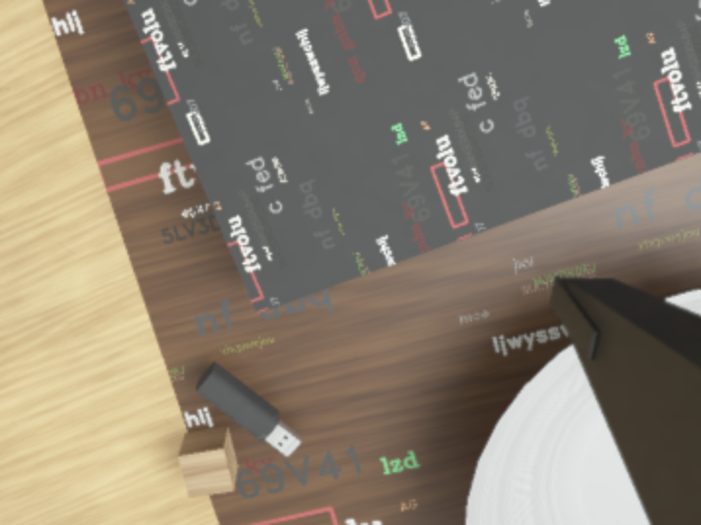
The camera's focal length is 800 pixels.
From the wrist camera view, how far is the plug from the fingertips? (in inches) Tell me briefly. Straight-line range from the fingertips to the plug: 8 inches.
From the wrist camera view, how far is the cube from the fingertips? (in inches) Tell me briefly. Straight-line range from the fingertips to the cube: 8 inches.
